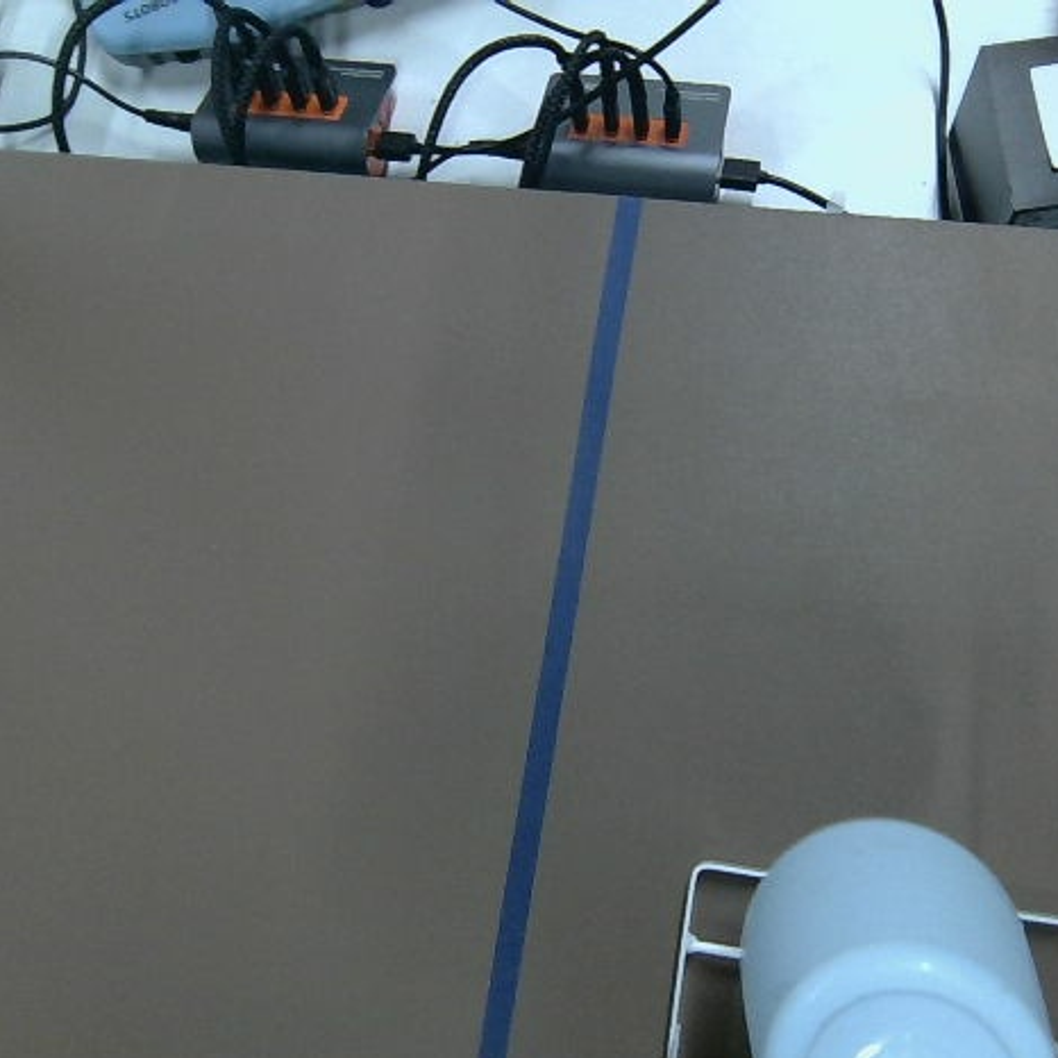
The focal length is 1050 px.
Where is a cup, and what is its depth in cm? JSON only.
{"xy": [891, 977], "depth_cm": 20.4}
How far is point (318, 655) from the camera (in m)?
0.395
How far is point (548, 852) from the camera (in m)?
0.372
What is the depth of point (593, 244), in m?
0.418
